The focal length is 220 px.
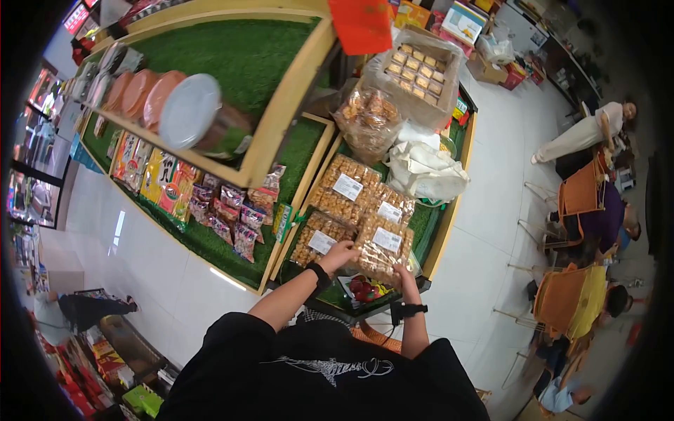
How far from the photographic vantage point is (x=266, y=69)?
31.2 cm

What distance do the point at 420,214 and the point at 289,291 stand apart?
62.1 centimetres

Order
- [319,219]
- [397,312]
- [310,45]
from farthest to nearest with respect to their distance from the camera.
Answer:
1. [319,219]
2. [397,312]
3. [310,45]

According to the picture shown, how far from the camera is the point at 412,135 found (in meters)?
0.737

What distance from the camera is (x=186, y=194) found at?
0.685 metres

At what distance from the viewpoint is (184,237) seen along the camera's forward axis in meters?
0.681

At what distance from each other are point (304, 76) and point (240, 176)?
0.186 meters

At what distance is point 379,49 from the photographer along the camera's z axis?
28.2 centimetres

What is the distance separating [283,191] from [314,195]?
0.104 meters

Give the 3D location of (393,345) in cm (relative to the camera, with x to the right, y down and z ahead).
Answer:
(21.7, 51.5, 65.5)

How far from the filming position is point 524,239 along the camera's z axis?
138.7 centimetres

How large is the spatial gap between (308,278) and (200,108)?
36.4 cm

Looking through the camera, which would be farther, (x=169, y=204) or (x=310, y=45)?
(x=169, y=204)

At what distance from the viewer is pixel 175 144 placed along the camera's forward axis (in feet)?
0.594

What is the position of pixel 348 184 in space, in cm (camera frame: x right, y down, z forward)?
(4.3, -6.7, 68.6)

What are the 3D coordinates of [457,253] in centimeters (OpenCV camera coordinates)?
(86.7, 33.6, 132.2)

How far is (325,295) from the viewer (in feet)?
2.345

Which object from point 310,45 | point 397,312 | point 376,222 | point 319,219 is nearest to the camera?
point 310,45

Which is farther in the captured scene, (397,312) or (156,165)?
(156,165)

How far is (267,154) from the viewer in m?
0.314

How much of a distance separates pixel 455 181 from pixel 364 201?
0.323 metres

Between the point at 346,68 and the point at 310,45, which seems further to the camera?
the point at 346,68

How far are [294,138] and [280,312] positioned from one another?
545 mm
